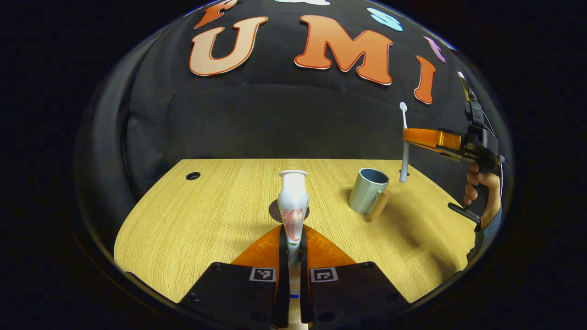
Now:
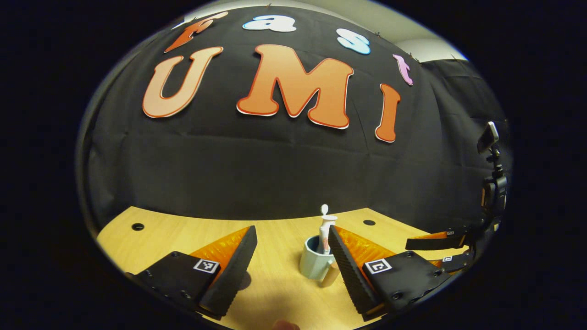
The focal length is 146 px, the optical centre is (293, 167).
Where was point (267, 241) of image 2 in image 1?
[319, 176]
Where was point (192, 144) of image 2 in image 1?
[254, 92]
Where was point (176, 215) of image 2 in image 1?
[233, 158]
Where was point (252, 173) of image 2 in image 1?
[309, 117]
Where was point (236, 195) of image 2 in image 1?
[294, 136]
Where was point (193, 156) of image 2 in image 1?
[255, 103]
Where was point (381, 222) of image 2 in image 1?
[413, 176]
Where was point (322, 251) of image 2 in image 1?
[375, 180]
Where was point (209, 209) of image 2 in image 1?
[268, 149]
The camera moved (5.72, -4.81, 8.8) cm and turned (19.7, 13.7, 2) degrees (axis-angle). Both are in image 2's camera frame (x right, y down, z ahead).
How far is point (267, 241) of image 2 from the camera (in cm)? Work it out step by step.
Match in image 1: (319, 176)
Lens distortion: too large to triangulate
Estimated depth ~ 39.9 cm
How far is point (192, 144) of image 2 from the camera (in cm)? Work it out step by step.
Match in image 1: (254, 92)
Lens distortion: too large to triangulate
Estimated depth ~ 36.0 cm
